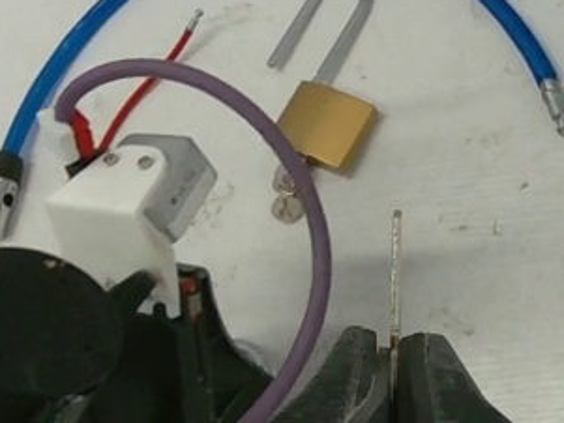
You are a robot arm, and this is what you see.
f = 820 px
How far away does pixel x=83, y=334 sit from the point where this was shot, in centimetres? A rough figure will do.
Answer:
26 centimetres.
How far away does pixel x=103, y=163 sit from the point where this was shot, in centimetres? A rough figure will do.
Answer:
35 centimetres.
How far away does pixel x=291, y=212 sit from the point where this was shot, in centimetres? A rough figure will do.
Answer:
50 centimetres.
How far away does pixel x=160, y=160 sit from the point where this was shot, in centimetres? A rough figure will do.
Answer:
34 centimetres.
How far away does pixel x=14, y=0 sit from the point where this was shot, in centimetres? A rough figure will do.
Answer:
71 centimetres.
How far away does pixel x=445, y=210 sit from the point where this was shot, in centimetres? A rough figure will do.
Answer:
45 centimetres.
